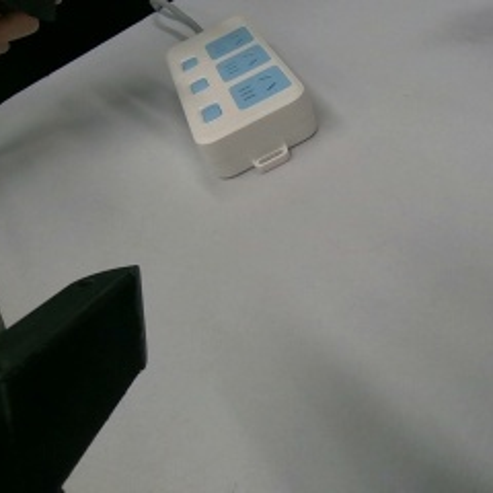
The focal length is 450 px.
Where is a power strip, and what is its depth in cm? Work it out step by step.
Pixel: (243, 95)
Endpoints: (189, 124), (292, 72)
Apparent size = sqrt((292 - 189)**2 + (124 - 72)**2) = 115 px
Physical size ~ 6.8 cm
Depth = focal length * physical size / apparent size = 450 * 6.8 / 115 = 26.6 cm
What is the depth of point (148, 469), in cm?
16.9
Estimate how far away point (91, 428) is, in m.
0.077
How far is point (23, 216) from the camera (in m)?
0.316
